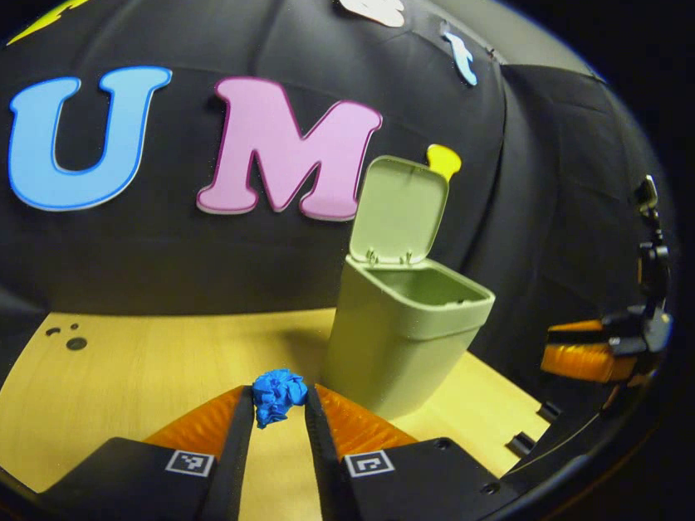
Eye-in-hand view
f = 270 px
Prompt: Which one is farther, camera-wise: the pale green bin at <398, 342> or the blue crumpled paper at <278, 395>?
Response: The pale green bin is farther.

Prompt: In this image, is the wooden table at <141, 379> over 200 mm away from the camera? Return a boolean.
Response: True

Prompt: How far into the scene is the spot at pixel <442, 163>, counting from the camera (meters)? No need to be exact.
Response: It's 0.66 m away.

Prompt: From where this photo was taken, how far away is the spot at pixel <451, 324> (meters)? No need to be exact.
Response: It's about 0.30 m away.

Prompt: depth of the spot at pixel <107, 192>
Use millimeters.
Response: Roughly 287 mm from the viewpoint.

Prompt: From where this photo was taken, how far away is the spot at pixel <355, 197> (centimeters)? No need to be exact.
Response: 56 cm.

